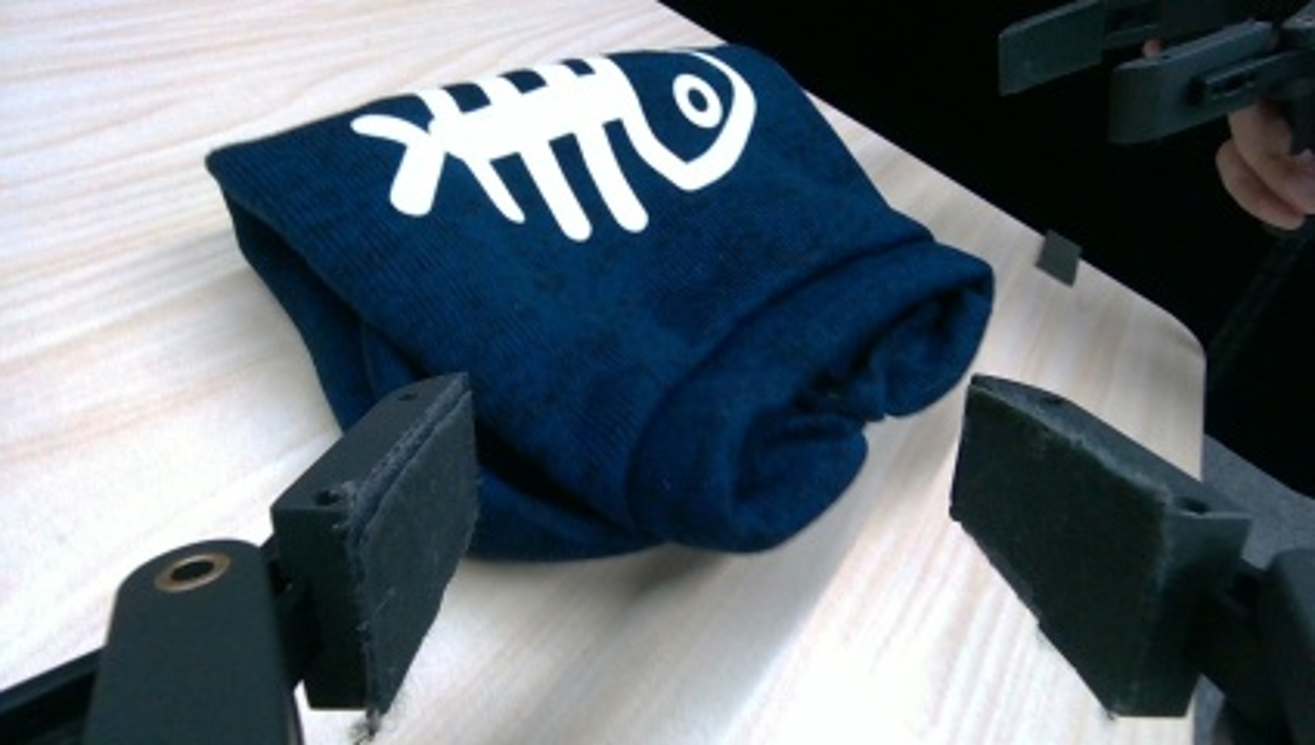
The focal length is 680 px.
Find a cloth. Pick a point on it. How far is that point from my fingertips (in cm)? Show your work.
Where the fingertips would meet: at (715, 417), depth ≈ 11.4 cm
Cloth: at (600, 231), depth ≈ 20.1 cm
Forward = object depth - fingertip depth = 20.1 - 11.4 = 8.7 cm
Right of the fingertips ≈ -2.7 cm
Down from the fingertips ≈ -5.0 cm
Straight-line distance = sqrt(forward^2 + right^2 + down^2) = sqrt(8.7^2 + (-2.7)^2 + (-5.0)^2) = 10.4 cm
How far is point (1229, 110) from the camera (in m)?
0.200
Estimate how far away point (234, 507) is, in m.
0.151
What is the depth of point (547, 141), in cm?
19.9
